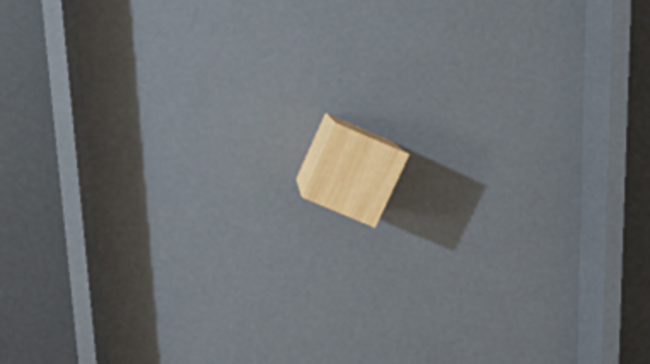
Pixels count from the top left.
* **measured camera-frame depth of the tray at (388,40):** 10 inches
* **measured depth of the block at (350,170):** 9 inches
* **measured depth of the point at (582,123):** 10 inches
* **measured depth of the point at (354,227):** 10 inches
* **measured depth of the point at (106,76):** 9 inches
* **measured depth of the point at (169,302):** 10 inches
